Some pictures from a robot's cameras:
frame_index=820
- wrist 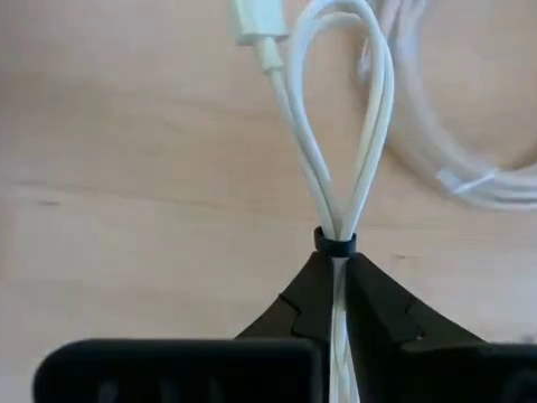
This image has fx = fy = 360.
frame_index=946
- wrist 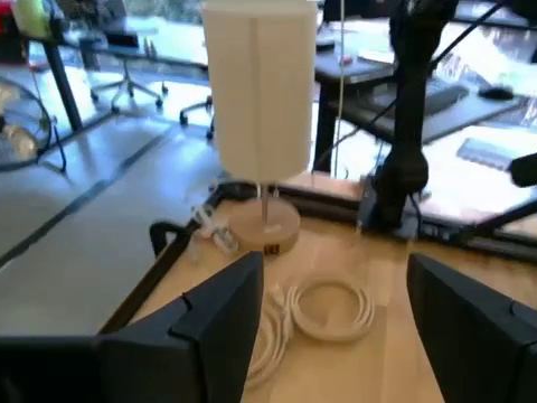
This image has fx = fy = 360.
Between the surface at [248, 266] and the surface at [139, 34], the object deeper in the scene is the surface at [139, 34].
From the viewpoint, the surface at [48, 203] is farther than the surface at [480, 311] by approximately 2172 mm.
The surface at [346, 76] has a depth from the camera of 1146 mm.
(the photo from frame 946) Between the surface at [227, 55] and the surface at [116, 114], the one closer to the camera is the surface at [227, 55].
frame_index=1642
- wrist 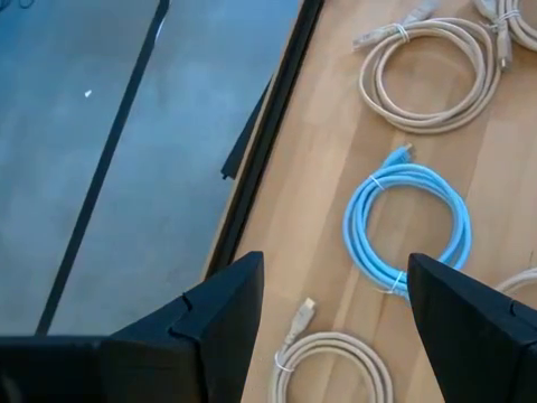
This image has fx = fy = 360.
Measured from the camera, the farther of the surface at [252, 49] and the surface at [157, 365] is the surface at [252, 49].
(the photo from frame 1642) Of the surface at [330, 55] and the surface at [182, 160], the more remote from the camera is the surface at [182, 160].
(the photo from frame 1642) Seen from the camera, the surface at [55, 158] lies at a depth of 1917 mm.
